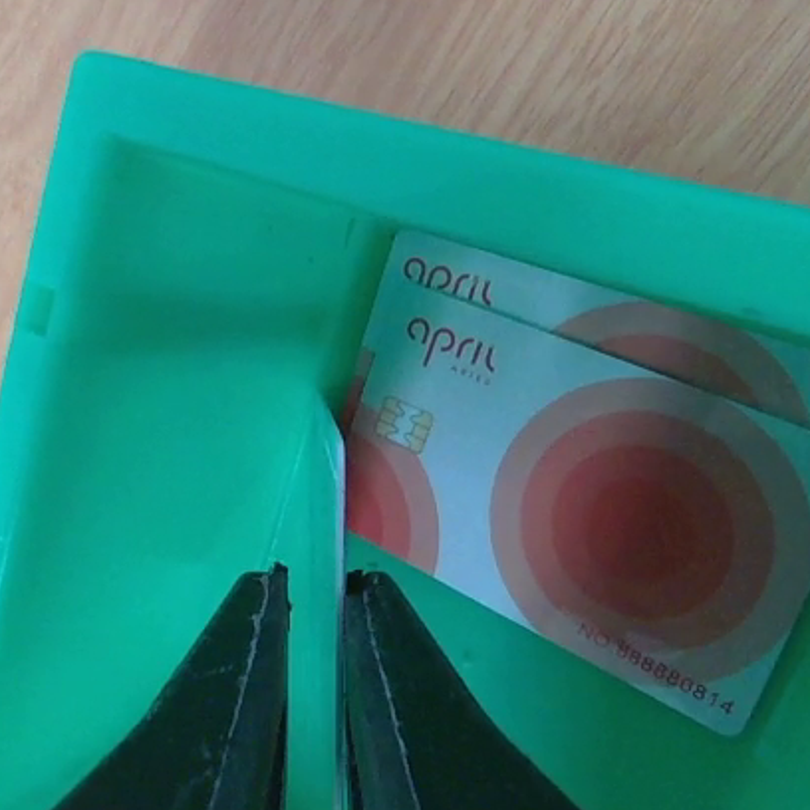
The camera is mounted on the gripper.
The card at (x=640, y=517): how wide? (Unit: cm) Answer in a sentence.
A gripper closing on the card at (x=640, y=517) needs an opening of about 5.3 cm.
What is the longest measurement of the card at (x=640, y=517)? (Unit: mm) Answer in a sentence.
End to end, the card at (x=640, y=517) spans about 84 mm.
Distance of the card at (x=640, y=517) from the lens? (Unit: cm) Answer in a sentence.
Along the camera's viewing axis, the card at (x=640, y=517) is 13.8 cm out.
